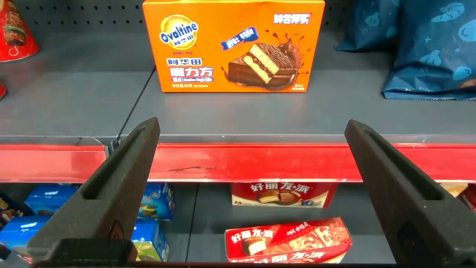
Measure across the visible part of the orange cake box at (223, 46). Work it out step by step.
Physical size ≈ 18.5 cm
Edge pixels: (151, 46), (316, 46)
Size in pixels = 316 - 151 = 165 px
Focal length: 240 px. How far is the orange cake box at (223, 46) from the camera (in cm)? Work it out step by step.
Distance from the camera = focal length × physical size / size in pixels = 240 × 18.5 / 165 = 26.9 cm
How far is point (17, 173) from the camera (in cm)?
24.8
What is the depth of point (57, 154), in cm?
23.9
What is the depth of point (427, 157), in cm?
24.0
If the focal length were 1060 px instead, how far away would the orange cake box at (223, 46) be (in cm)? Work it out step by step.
Distance from the camera = focal length × physical size / size in pixels = 1060 × 18.5 / 165 = 118.8 cm
